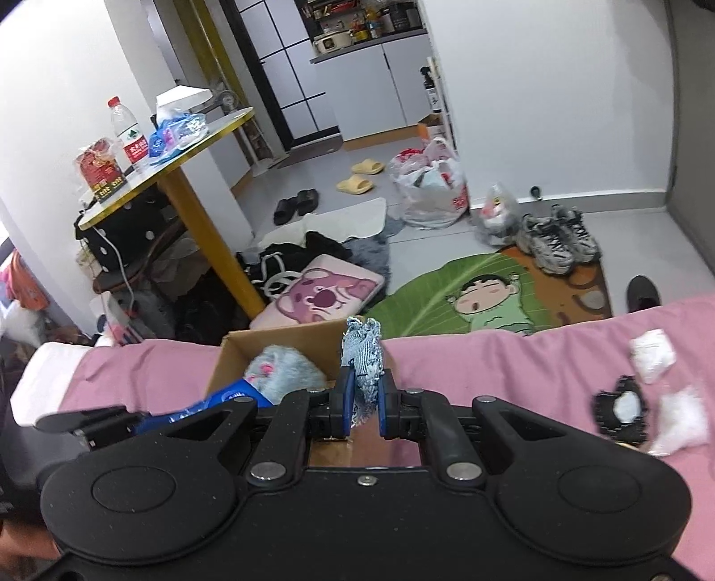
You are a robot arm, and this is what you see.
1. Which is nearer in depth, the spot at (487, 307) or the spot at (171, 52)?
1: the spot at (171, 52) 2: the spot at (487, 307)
2
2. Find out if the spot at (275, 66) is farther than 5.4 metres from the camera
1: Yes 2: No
2
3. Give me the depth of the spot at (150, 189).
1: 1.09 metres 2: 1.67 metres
1
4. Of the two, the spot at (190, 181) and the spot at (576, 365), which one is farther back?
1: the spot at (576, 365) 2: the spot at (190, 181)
2
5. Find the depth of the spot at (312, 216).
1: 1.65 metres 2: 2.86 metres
1
